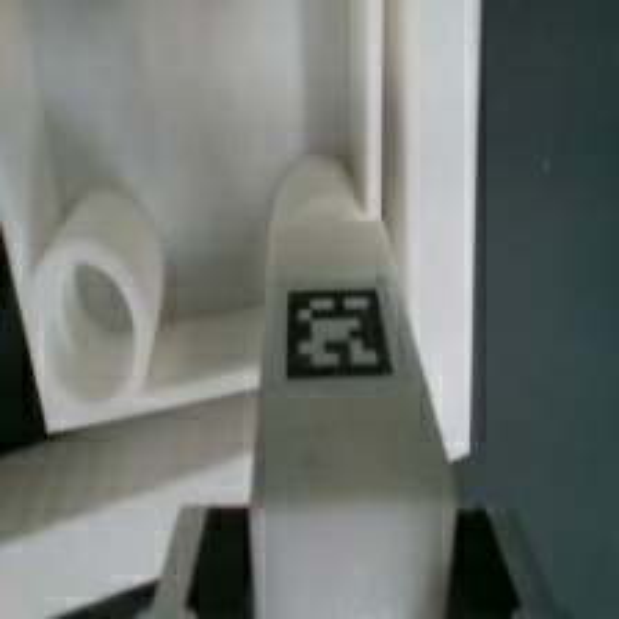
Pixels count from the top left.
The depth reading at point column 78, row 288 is 14.8 cm.
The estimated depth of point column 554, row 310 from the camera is 17.8 cm.
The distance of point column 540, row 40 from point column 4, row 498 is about 20.5 cm.
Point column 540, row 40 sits 15.0 cm from the camera.
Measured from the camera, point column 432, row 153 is 12.5 cm away.
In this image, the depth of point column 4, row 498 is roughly 15.1 cm.
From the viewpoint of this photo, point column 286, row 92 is 14.4 cm away.
